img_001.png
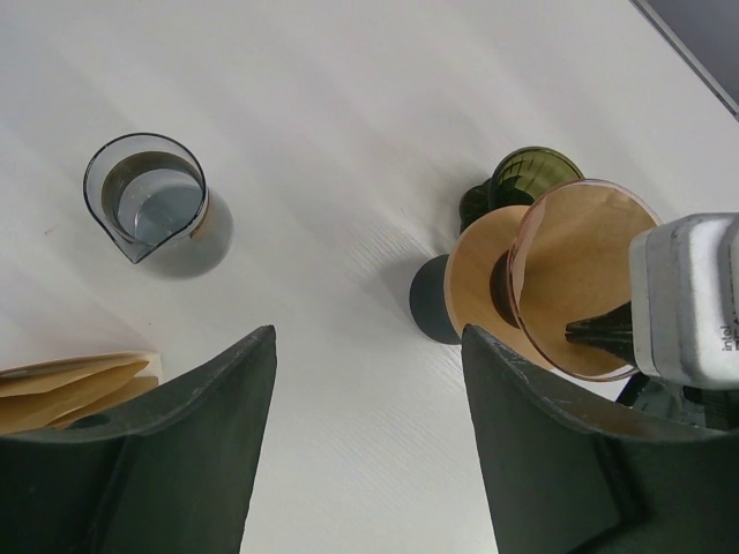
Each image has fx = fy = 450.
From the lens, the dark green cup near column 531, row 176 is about 43 centimeters away.
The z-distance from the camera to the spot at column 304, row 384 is 42 centimeters.
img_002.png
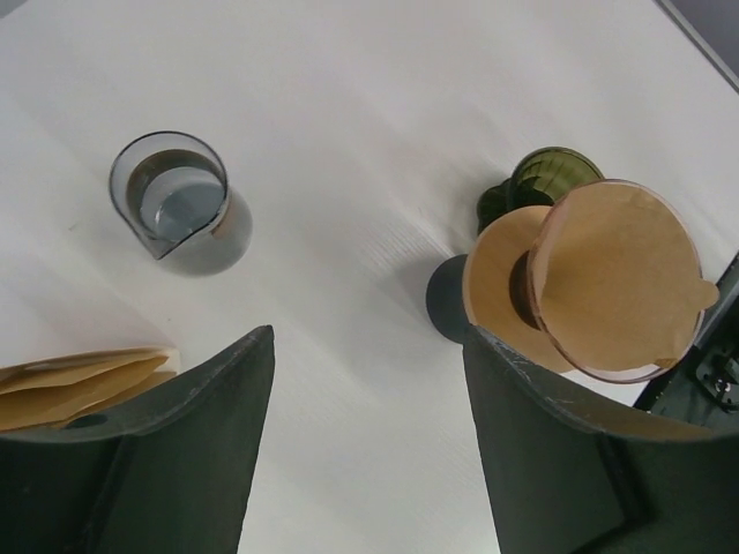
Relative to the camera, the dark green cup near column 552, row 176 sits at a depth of 43 centimeters.
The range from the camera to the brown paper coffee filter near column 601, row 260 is 29 centimeters.
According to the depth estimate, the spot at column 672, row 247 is 27 centimeters from the camera.
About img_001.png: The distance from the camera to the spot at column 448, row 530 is 44 centimeters.
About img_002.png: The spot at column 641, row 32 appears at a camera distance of 54 centimeters.
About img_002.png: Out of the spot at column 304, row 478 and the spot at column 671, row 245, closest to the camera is the spot at column 671, row 245.
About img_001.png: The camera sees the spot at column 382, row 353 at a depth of 44 centimeters.
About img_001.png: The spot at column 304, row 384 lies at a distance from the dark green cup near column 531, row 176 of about 29 centimeters.
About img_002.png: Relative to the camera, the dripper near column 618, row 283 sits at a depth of 28 centimeters.
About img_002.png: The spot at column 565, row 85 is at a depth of 51 centimeters.
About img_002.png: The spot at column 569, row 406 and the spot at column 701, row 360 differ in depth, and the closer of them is the spot at column 569, row 406.
